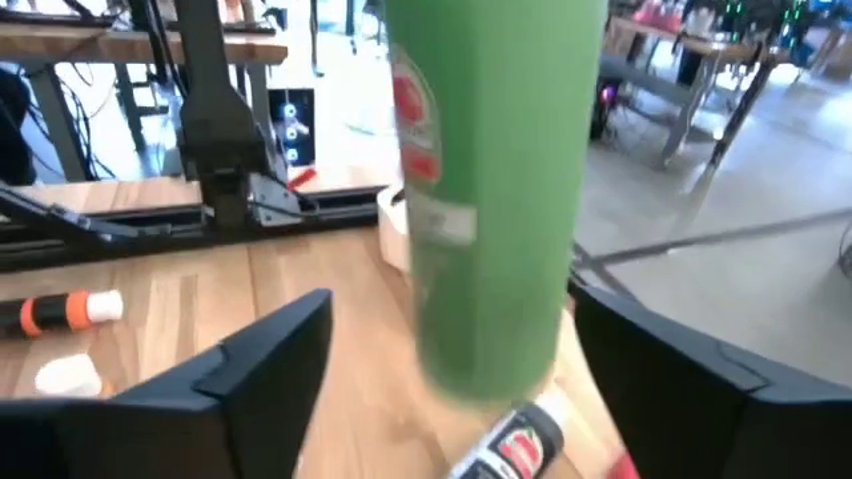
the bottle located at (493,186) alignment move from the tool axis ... 3 mm right and 34 mm up
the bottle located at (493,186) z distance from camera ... 86 mm
